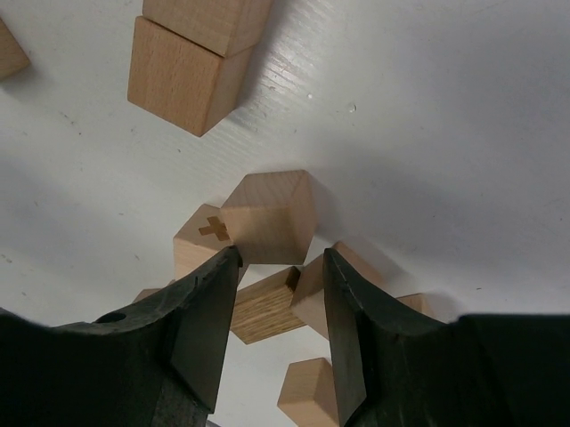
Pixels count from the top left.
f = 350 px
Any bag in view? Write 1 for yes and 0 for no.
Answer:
0
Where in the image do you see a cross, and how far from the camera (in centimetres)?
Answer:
(216, 228), 16.6 cm
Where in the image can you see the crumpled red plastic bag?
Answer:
I can't spot any crumpled red plastic bag.
